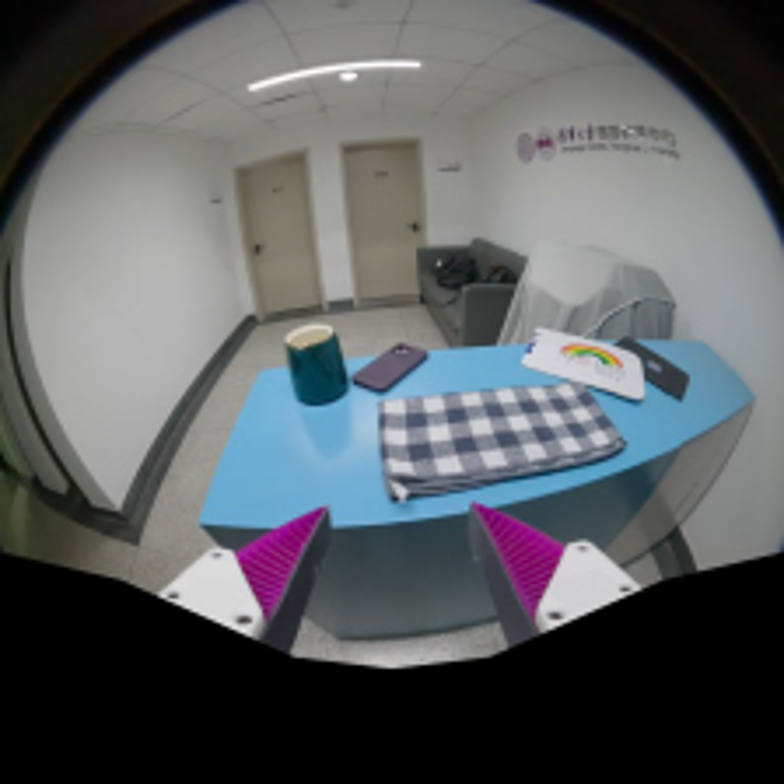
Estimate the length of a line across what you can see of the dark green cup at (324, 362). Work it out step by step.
Physical size ≈ 8.4 cm
Edges: (293, 369), (341, 359)
Size in the image = √((341 − 293)² + (369 − 359)²) = 49 px
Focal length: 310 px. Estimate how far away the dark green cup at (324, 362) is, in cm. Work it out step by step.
Depth = focal length × physical size / size in the image = 310 × 8.4 / 49 = 53.1 cm
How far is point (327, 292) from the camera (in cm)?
361.7
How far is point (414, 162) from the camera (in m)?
2.951
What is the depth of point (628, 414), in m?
0.442
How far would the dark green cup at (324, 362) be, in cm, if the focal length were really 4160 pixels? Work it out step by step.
Depth = focal length × physical size / size in the image = 4160 × 8.4 / 49 = 713.1 cm
